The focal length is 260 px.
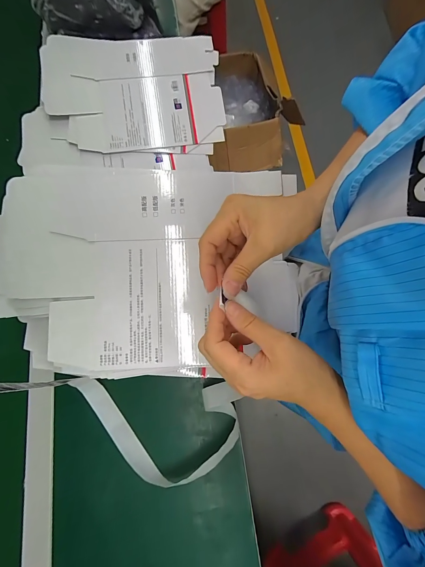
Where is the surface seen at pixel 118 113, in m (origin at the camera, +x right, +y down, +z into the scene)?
(-0.192, -0.349, 0.536)

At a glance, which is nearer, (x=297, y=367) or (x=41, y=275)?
(x=297, y=367)

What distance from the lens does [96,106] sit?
531 millimetres

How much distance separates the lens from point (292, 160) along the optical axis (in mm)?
1157

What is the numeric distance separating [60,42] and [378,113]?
629 millimetres

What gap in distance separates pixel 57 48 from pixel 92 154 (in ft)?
0.748

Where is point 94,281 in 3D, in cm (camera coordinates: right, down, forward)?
(-15.1, -0.2, 33.4)

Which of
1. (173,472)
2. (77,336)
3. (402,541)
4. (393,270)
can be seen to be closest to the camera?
(393,270)

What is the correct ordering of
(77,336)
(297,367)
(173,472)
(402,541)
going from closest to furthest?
(297,367) → (402,541) → (77,336) → (173,472)

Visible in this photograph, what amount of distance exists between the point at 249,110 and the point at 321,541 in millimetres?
1669

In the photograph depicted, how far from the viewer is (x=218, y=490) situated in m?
0.420

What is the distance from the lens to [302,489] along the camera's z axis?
42.26 inches

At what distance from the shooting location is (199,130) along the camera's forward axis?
53.5 centimetres

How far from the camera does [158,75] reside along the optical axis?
1.793ft

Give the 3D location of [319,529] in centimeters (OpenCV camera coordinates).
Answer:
(37.8, 86.9, 94.0)

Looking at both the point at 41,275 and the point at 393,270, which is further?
the point at 41,275

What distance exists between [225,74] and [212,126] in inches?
33.95

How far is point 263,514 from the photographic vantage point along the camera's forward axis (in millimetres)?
999

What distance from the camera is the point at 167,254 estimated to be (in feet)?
1.116

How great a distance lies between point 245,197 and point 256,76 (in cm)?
131.4

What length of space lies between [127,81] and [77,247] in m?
0.421

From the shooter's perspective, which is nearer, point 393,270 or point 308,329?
point 393,270

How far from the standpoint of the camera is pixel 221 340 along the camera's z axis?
0.223 meters
